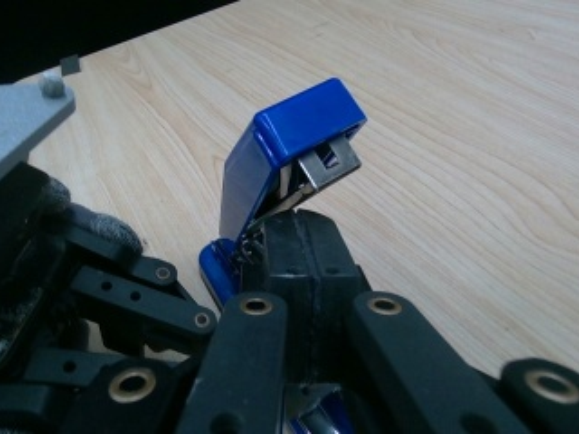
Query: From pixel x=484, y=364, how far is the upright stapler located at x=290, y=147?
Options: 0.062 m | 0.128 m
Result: 0.128 m
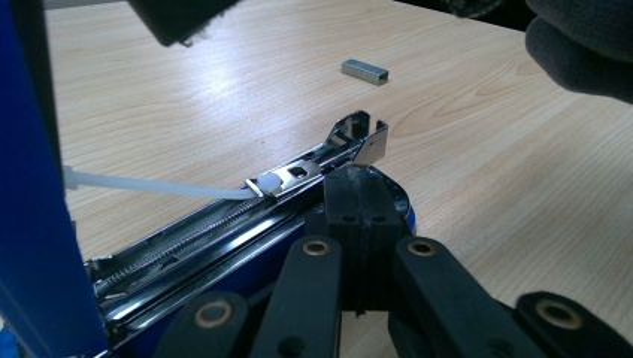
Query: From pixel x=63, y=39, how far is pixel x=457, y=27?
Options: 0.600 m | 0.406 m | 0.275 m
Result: 0.406 m
